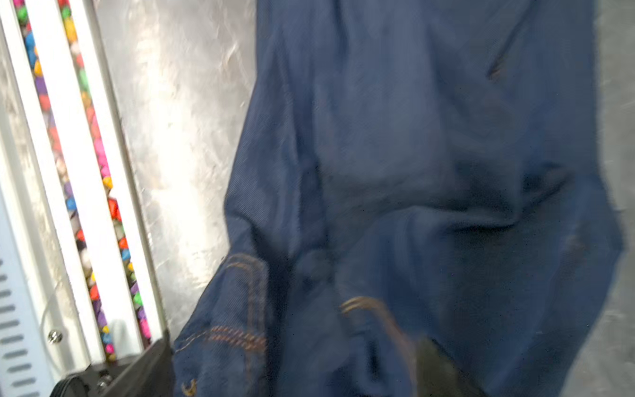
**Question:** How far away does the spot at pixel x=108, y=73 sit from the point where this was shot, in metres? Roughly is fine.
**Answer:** about 0.21 metres

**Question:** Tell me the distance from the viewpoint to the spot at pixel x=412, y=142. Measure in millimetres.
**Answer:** about 228 millimetres

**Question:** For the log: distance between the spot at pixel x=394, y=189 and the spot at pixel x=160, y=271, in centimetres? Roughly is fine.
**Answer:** about 18 centimetres

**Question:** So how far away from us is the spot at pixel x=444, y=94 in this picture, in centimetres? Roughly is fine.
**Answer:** about 23 centimetres

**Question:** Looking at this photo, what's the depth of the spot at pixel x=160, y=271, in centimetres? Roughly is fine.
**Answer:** about 23 centimetres

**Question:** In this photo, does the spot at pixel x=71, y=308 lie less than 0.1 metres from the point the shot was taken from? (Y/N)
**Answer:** N

